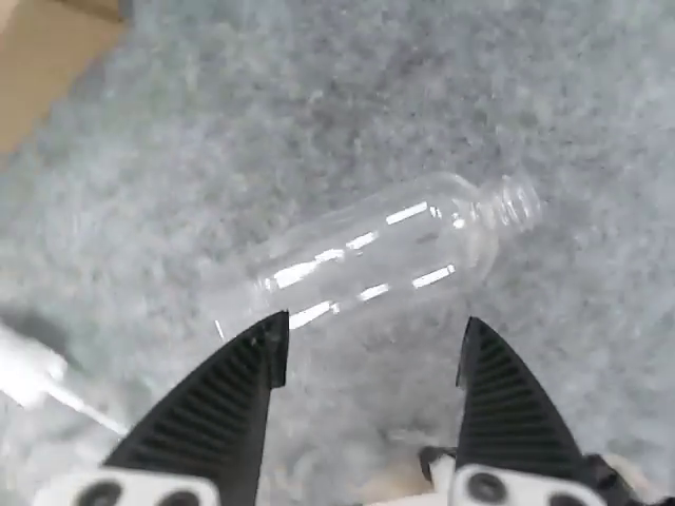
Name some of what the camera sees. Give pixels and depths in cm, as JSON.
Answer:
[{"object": "box", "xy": [42, 54], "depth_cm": 16.6}]

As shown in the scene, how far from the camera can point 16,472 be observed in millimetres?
242

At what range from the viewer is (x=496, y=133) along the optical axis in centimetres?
17.0

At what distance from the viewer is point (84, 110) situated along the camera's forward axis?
7.12 inches

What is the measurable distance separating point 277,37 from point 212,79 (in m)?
0.028

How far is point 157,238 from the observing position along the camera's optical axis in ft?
0.638

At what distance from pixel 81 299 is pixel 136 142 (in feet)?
0.246

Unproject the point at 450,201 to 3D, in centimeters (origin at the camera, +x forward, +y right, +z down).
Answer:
(17.9, 3.9, -2.0)

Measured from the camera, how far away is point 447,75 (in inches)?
6.51

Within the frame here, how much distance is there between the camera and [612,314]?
0.612ft

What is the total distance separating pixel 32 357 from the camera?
219mm

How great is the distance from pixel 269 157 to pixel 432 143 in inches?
2.40

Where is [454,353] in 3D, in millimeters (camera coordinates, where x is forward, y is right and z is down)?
(198, 45, 42)

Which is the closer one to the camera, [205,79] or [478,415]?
[478,415]

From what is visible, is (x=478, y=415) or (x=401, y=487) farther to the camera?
(x=401, y=487)

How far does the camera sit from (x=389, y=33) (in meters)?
0.163

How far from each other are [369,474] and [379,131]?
0.154 m
